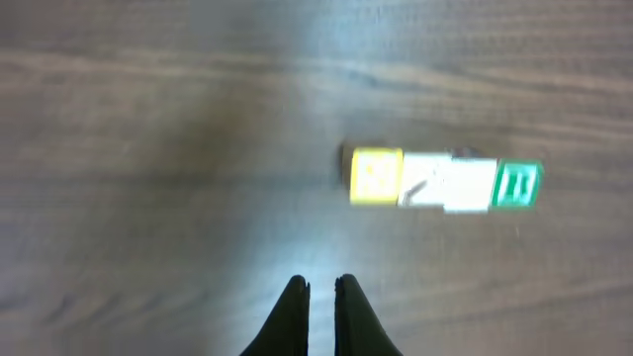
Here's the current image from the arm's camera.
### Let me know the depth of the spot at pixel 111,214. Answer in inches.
approximately 8.2 inches

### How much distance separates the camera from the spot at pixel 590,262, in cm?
approximately 25.9 centimetres

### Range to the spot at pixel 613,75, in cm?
approximately 21.4 centimetres

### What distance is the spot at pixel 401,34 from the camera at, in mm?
approximately 192 millimetres

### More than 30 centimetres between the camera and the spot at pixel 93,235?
no

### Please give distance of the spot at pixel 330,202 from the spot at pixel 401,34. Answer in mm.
approximately 114 millimetres

